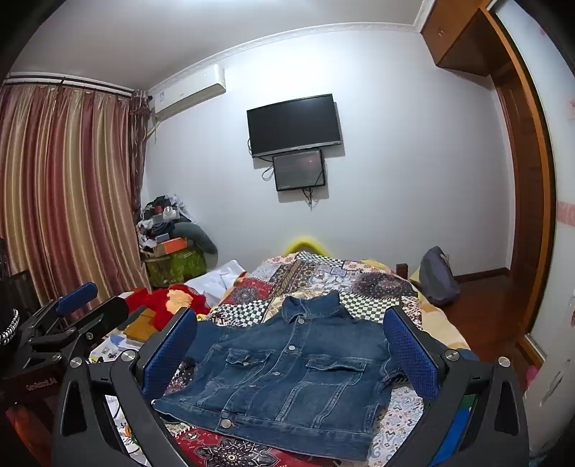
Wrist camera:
Operator: Does the camera see the point at (x=176, y=215) from a shorter distance than the grey backpack at (x=438, y=277)? Answer yes or no.
Robot: No
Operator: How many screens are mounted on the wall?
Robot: There are two screens mounted on the wall.
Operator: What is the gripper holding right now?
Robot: Nothing; it is open and empty.
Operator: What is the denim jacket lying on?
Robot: The denim jacket is lying on a bed with a patterned cover.
